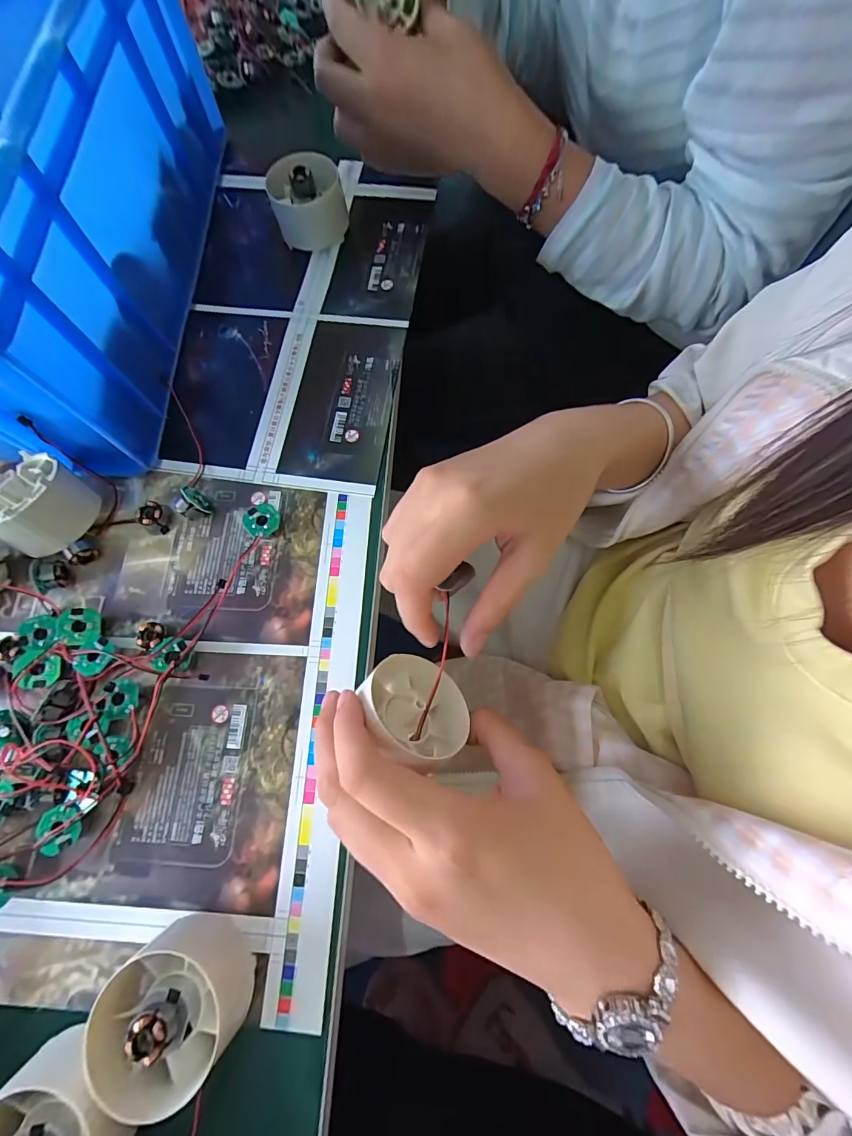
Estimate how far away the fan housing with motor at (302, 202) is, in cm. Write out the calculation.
Edges: (306, 152), (306, 252)
Actual span ≈ 7.3 cm
Span in the image = 252 − 152 = 100 px
Focal length ≈ 430 px
Distance from the camera = focal length × actual span ÷ span in the image = 430 × 7.3 ÷ 100 = 31.4 cm
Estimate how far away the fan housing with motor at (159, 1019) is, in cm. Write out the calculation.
Edges: (230, 919), (105, 1112)
Actual span ≈ 9.5 cm
Span in the image = √((230 − 105)² + (1112 − 919)²) = 230 px
Distance from the camera = focal length × actual span ÷ span in the image = 430 × 9.5 ÷ 230 = 17.8 cm
